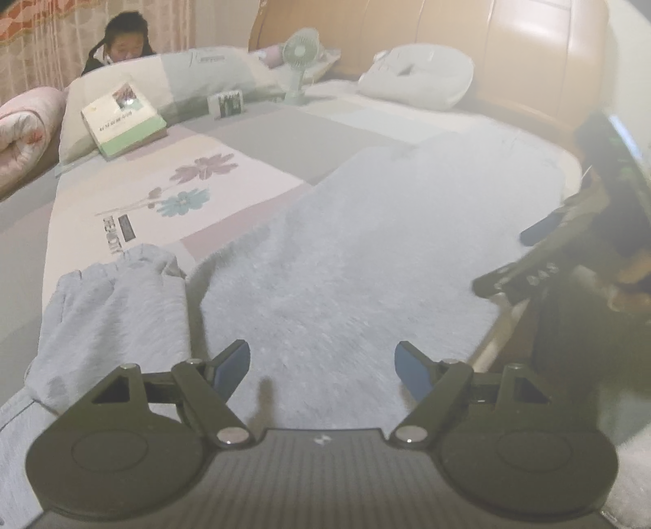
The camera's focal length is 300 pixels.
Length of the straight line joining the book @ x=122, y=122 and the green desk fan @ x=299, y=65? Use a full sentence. The book @ x=122, y=122 and the green desk fan @ x=299, y=65 are 47.9 cm apart.
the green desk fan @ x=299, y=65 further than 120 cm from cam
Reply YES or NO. NO.
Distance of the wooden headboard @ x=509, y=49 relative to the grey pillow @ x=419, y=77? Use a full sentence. The distance from the grey pillow @ x=419, y=77 to the wooden headboard @ x=509, y=49 is 31.7 cm.
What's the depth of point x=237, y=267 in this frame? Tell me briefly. The depth of point x=237, y=267 is 24.6 cm.
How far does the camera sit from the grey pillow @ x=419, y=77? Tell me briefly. The grey pillow @ x=419, y=77 sits 70.5 cm from the camera.
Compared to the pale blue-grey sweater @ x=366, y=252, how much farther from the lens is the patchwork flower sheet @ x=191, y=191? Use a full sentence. The depth offset of the patchwork flower sheet @ x=191, y=191 relative to the pale blue-grey sweater @ x=366, y=252 is 11.1 cm.
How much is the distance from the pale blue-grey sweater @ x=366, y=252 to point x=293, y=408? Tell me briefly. The pale blue-grey sweater @ x=366, y=252 and point x=293, y=408 are 14.9 cm apart.
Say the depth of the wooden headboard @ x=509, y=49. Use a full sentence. From where the picture was taken, the wooden headboard @ x=509, y=49 is about 57.7 cm away.
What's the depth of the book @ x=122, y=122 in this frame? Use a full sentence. In camera coordinates, the book @ x=122, y=122 has a depth of 54.5 cm.
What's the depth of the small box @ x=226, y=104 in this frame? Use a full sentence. In camera coordinates, the small box @ x=226, y=104 has a depth of 63.5 cm.
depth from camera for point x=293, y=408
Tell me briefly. Along the camera's viewing axis, point x=293, y=408 is 16.4 cm out.
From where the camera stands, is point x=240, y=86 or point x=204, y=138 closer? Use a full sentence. For point x=240, y=86 versus point x=204, y=138, closer to the camera is point x=204, y=138.
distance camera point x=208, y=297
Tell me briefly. The distance from the camera to point x=208, y=297 is 22.2 cm.
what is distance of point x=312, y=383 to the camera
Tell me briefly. Point x=312, y=383 has a depth from the camera of 17.6 cm.
